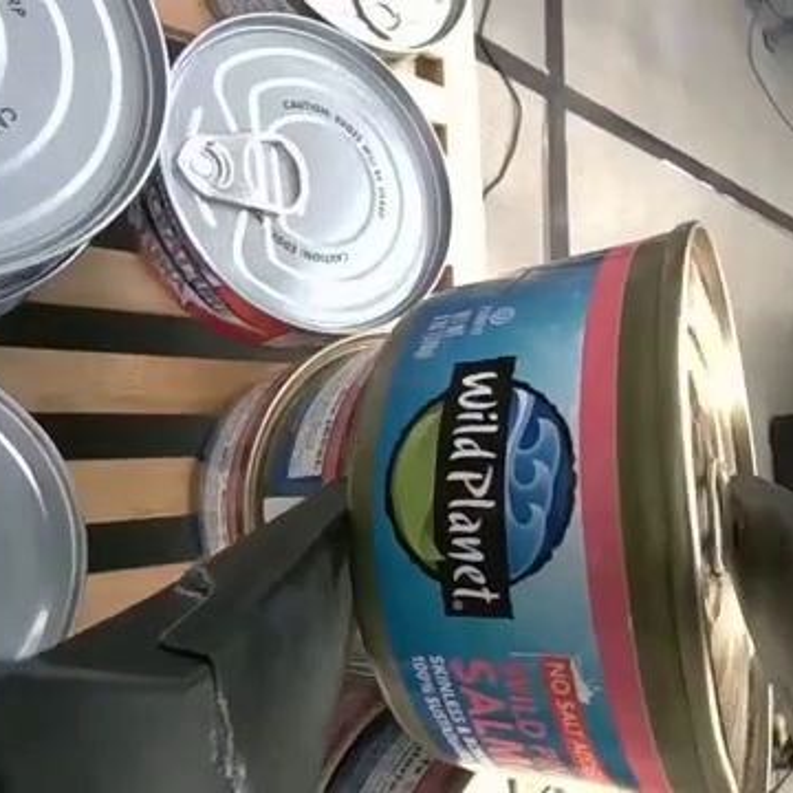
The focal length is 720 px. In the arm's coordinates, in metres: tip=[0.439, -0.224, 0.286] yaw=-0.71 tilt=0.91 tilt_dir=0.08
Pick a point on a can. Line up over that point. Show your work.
Can: at (553, 430)
Where the gripper would land: (296, 532)
Error right in the picture ≈ -0.018 m, after correcting for the viewing angle (in raw pixels, the point is right of the landing spot)
Error up in the picture ≈ 0.008 m
Picture right, in the arm's axes = (cos(yaw), sin(yaw)) = (cos(-0.71), sin(-0.71)) = (0.758, -0.652)
Picture up, in the arm's axes = (-sin(yaw), cos(yaw)) = (0.652, 0.758)
Move = error right × picture right + error up × picture up = -0.018 × (0.758, -0.652) + 0.008 × (0.652, 0.758) = (-0.008, 0.018) m
Target = tip + move = (0.439, -0.224) + (-0.008, 0.018) = (0.431, -0.206) m
Length of the move = √((-0.008)² + 0.018²) = 0.01970 m
Lined up before the move (within 0.02 m)? 0.01970 < 0.02, so yes
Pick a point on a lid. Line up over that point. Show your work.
Lid: at (305, 177)
Where the gripper would land: (296, 532)
Error right in the picture ≈ -0.007 m
Error up in the picture ≈ 0.089 m
Picture right, in the arm's axes = (cos(yaw), sin(yaw)) = (cos(-0.71), sin(-0.71)) = (0.758, -0.652)
Picture up, in the arm's axes = (-sin(yaw), cos(yaw)) = (0.652, 0.758)
Move = error right × picture right + error up × picture up = -0.007 × (0.758, -0.652) + 0.089 × (0.652, 0.758) = (0.053, 0.072) m
Target = tip + move = (0.439, -0.224) + (0.053, 0.072) = (0.492, -0.152) m
Length of the move = √(0.053² + 0.072²) = 0.089 m
Lined up before the move (within 0.02 m)? 0.089 ≥ 0.02, so no
